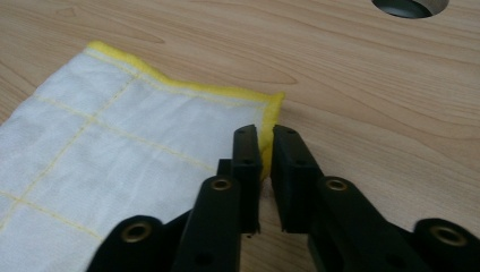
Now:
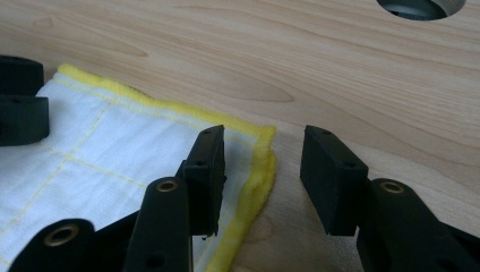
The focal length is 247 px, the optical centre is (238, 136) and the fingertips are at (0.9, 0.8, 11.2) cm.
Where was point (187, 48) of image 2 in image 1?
[201, 36]
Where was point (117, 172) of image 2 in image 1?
[140, 137]
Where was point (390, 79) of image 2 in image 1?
[381, 67]
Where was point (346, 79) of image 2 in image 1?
[343, 66]
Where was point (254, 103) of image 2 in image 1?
[262, 85]
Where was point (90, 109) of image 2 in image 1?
[114, 79]
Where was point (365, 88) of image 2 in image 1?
[359, 74]
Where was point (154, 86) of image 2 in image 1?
[172, 69]
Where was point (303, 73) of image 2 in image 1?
[306, 60]
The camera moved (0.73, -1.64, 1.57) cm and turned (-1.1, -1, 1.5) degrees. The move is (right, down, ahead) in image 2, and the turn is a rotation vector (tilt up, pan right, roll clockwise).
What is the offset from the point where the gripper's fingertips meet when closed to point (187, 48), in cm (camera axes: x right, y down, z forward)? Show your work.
Same point in image 1: (201, 36)
Lens distortion: small
With the camera's turn undone = (201, 36) rotated by (1.1, 1, -1.5) degrees = (202, 32)
Parallax in y = 32 - 48 = -16 px
Pixels from centre = 32 - 136 = -104 px
Depth = (focal length * move down - pixels from centre * move ahead) / parallax = (247 * (-1.64) - (-104) * 1.57) / (-16) = (-405.08 - (-163.28)) / (-16) = -241.8 / (-16) = 15.1 cm
Right of the camera = (x - centre x) * depth / focal length = (187 - 238) * 15.1 / 247 = -3.1 cm
Down from the camera = (y - centre y) * depth / focal length = (48 - 136) * 15.1 / 247 = -5.4 cm
Offset = (right, down, depth) - fingertips = (-3.1, -5.4, 15.1) - (0.9, 0.8, 11.2) = (-4.0, -6.2, 3.9) cm
Is that point where the fingertips would close? no
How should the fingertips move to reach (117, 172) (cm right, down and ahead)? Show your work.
Same point in image 1: (140, 137)
Lens distortion: small
With the camera's turn undone = (140, 137) rotated by (1.1, 1, -1.5) degrees = (145, 135)
Parallax in y = 135 - 172 = -37 px
Pixels from centre = 135 - 136 = -1 px
Depth = (focal length * move down - pixels from centre * move ahead) / parallax = (247 * (-1.64) - (-1) * 1.57) / (-37) = (-405.08 - (-1.57)) / (-37) = -403.51 / (-37) = 10.9 cm
Right of the camera = (x - centre x) * depth / focal length = (117 - 238) * 10.9 / 247 = -5.3 cm
Down from the camera = (y - centre y) * depth / focal length = (172 - 136) * 10.9 / 247 = 1.6 cm
Offset = (right, down, depth) - fingertips = (-5.3, 1.6, 10.9) - (0.9, 0.8, 11.2) = (-6.2, 0.8, -0.3) cm
Is that point where the fingertips would close? no
